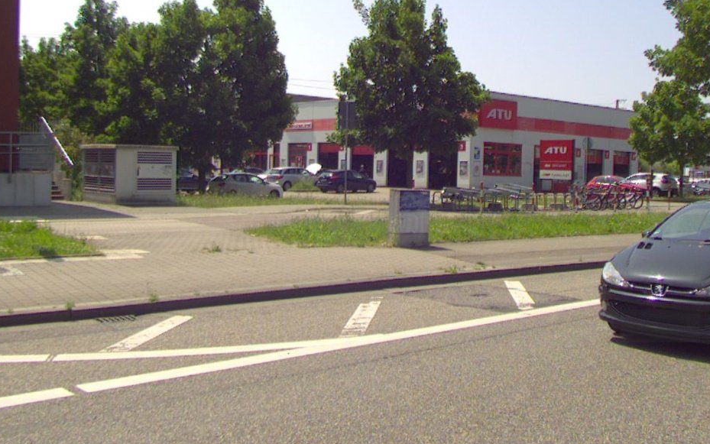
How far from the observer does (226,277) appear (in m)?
10.5

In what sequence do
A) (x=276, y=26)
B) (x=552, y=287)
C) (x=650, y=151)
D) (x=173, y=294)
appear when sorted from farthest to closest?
(x=650, y=151) > (x=276, y=26) > (x=552, y=287) > (x=173, y=294)

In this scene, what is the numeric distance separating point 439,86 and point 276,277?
61.3ft

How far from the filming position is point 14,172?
20591 millimetres

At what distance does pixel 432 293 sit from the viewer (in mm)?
10468

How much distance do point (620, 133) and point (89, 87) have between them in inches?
1787

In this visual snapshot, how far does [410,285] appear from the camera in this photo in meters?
11.3

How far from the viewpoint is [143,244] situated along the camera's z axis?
44.5 ft

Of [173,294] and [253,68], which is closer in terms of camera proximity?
[173,294]

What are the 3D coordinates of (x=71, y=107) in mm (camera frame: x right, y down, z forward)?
(-15831, -6157, 41671)

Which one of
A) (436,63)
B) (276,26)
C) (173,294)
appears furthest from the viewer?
(276,26)

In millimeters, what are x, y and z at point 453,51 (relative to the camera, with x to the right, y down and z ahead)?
(3863, -6457, 29612)

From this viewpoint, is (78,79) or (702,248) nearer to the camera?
(702,248)

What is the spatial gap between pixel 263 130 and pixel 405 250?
18564mm

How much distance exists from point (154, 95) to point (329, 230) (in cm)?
1679

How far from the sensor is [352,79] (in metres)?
28.6

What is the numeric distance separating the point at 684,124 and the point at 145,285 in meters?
39.6

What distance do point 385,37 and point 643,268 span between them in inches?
872

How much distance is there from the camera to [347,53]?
29803mm

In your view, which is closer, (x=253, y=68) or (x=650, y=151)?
(x=253, y=68)

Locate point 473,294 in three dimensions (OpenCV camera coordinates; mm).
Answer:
(1605, 938, 10427)

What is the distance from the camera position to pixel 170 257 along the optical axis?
1181cm

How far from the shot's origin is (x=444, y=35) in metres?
30.1
